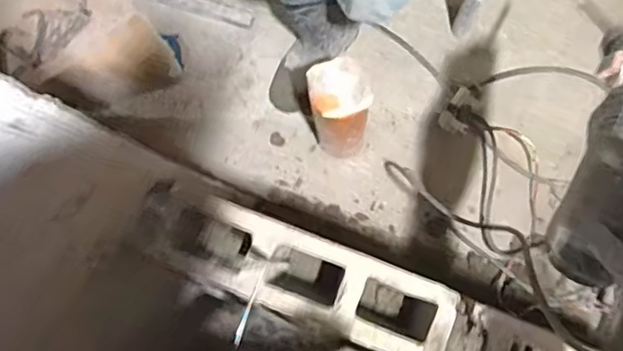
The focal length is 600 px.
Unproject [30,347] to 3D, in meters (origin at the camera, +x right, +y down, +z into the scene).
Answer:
(-0.271, 0.165, 0.612)

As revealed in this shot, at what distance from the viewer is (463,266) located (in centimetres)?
132.0

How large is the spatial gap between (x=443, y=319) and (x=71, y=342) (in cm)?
41.9

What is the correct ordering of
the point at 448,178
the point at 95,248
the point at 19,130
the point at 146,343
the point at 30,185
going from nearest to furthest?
the point at 19,130, the point at 30,185, the point at 95,248, the point at 146,343, the point at 448,178

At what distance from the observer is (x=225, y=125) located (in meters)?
1.435

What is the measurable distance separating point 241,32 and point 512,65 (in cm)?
65.8

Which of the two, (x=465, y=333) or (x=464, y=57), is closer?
(x=465, y=333)

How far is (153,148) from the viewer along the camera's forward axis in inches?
58.43

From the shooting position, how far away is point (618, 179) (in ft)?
1.671

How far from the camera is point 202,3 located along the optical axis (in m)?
1.477

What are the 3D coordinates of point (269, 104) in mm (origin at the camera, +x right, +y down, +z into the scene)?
(-95, -173, 1422)

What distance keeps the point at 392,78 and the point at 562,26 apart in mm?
417

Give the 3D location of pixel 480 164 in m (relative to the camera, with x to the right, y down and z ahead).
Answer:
(0.389, -0.028, 1.338)

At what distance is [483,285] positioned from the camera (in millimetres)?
1304

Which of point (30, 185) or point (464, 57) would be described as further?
point (464, 57)

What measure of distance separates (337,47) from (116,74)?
1.722 ft

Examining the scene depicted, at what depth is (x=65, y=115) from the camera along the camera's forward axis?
0.511 metres

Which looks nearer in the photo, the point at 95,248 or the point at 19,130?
the point at 19,130

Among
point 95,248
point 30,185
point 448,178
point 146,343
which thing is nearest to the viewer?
point 30,185

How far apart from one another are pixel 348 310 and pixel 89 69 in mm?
976

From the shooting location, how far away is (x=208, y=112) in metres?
1.455

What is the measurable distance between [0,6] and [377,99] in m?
1.050

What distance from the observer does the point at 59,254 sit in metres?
0.592
